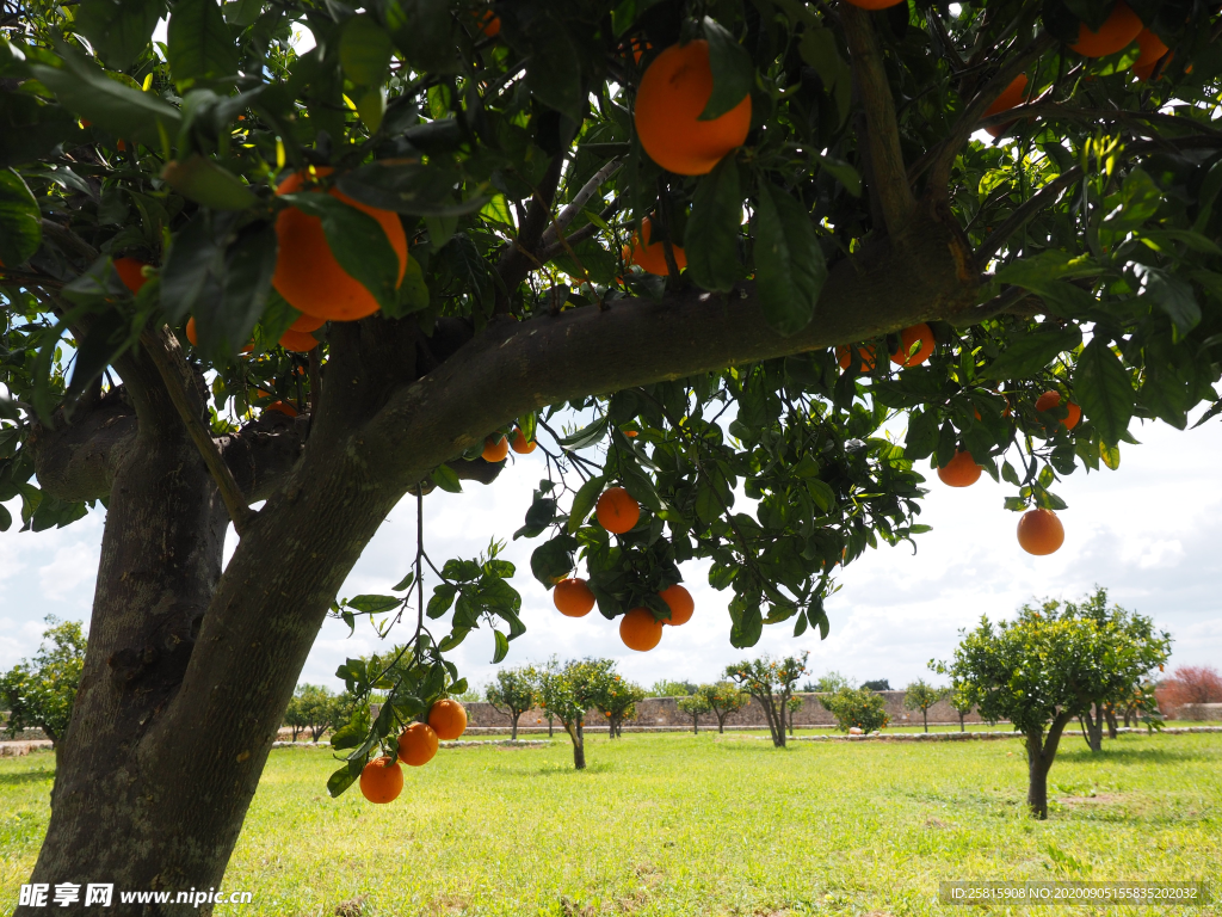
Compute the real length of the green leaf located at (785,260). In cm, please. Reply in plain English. That's around 8.9cm.
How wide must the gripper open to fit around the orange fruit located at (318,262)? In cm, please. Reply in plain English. Approximately 7.7cm.
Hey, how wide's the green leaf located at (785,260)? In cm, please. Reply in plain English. Somewhere near 4.1cm.
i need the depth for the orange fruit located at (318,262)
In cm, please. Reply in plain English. About 48.4cm from the camera.
